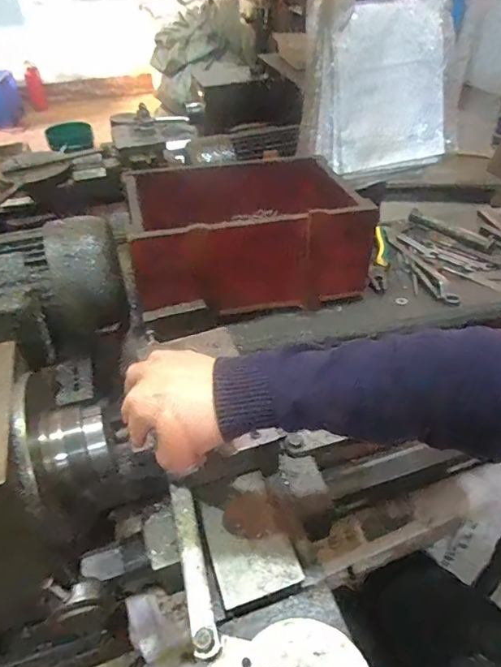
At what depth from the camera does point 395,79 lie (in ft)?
2.790

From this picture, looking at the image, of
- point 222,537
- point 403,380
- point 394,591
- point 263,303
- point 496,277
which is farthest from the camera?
point 496,277

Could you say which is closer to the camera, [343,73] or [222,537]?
[222,537]

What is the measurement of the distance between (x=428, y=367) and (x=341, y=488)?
22.5cm

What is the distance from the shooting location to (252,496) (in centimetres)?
44.6

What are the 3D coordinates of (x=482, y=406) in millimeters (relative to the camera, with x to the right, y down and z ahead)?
(144, 45, 285)

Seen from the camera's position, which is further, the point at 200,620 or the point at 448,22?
the point at 448,22

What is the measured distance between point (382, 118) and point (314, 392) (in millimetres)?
744

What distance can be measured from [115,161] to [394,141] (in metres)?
0.735

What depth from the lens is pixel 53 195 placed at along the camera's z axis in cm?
128.2

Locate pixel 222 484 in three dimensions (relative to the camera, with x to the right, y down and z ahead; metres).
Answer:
(-0.027, 0.149, 0.456)

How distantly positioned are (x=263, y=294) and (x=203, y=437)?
41.2 centimetres

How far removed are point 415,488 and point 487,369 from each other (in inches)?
14.13

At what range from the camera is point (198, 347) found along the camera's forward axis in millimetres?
555

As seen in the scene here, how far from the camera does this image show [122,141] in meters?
1.257

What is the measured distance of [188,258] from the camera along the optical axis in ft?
2.123

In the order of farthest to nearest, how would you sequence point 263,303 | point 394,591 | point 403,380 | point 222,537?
point 263,303
point 394,591
point 222,537
point 403,380

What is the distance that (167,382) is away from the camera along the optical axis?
342mm

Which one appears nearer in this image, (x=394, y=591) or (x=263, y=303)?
(x=394, y=591)

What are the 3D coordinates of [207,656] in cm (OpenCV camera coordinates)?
(-3.2, 23.8, 34.0)

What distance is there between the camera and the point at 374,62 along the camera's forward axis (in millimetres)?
837

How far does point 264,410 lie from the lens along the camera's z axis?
1.034ft

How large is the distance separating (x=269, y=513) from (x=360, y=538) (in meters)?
0.207
